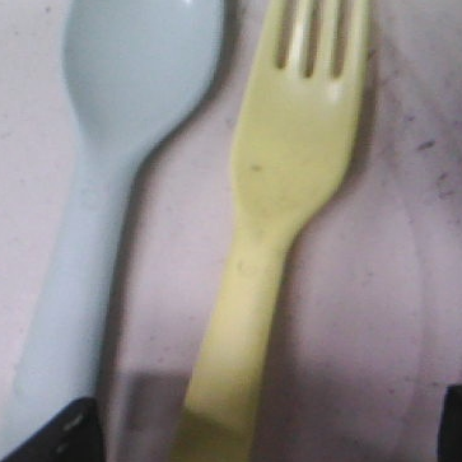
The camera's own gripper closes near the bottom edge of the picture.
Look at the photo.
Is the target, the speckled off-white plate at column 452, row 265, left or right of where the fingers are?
Right.
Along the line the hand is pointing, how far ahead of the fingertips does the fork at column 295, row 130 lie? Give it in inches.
Around 1.2 inches.
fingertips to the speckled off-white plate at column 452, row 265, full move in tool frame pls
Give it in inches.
Right 1.4 inches, then up 1.0 inches, then forward 0.9 inches.
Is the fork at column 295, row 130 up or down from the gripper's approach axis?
Up.
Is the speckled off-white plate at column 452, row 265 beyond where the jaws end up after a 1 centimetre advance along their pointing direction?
Yes.
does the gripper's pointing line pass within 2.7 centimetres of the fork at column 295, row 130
No.
